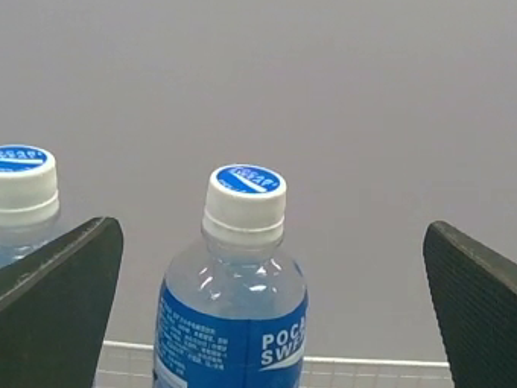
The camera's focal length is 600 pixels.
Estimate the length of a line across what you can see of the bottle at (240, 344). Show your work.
True size: about 6.0 cm
Edges: (155, 340), (303, 348)
Apparent size = sqrt((303 - 155)^2 + (348 - 340)^2) = 148 px
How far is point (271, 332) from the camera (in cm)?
22.4
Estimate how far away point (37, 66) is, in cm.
47.3
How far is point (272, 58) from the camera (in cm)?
51.8
